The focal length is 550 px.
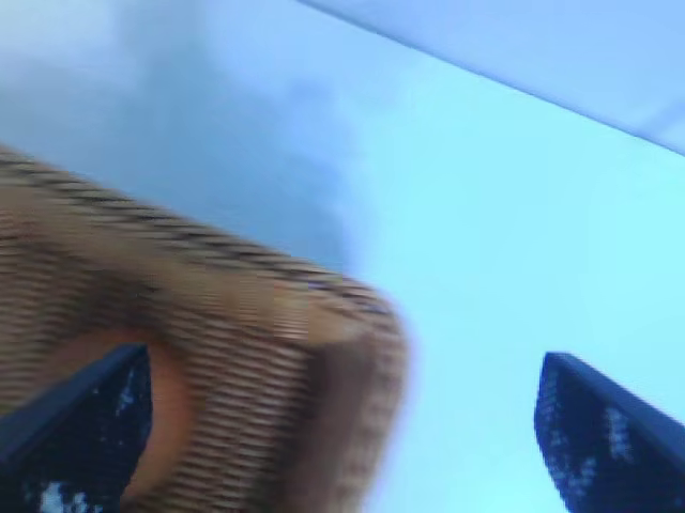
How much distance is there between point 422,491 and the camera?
0.292m

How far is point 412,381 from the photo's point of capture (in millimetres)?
302

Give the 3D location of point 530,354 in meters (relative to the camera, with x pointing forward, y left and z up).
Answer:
(0.302, -0.101, -0.060)

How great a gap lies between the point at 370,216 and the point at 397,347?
0.111 m

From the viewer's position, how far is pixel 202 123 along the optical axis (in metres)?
0.329

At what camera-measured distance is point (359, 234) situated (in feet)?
1.035

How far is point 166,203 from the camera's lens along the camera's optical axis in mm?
321

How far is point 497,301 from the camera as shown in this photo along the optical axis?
0.307 meters

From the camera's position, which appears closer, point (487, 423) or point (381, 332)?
point (381, 332)

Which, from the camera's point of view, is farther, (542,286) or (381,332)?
(542,286)

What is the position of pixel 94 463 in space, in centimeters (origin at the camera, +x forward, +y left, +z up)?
(9.7, 4.4, -3.8)

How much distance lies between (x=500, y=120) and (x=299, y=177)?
0.405ft

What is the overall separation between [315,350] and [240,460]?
0.222 feet

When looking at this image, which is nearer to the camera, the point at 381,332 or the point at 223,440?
the point at 381,332

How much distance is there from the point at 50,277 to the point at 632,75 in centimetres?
32.8

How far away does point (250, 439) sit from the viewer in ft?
0.944

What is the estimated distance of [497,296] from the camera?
0.308 meters

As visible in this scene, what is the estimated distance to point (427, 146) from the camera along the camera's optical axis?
1.063 feet

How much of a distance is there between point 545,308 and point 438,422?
8.6cm

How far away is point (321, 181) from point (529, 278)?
13.1cm

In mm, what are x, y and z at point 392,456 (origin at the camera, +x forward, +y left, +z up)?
(295, -25, -114)
